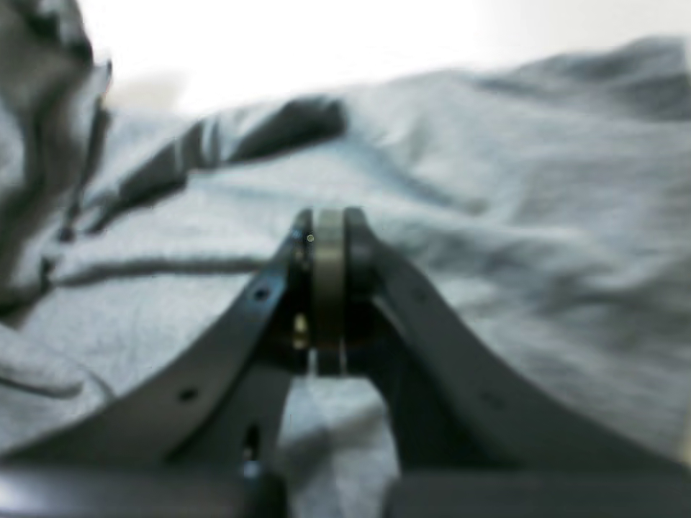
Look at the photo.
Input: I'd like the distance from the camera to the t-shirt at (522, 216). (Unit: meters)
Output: Estimated at 0.173 meters.
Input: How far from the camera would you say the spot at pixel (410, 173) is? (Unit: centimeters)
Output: The spot at pixel (410, 173) sits about 19.9 centimeters away.
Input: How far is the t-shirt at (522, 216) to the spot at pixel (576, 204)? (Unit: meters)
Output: roughly 0.022 meters
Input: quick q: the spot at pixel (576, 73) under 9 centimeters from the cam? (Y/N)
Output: N
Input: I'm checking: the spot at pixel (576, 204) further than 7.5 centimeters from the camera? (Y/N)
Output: Y
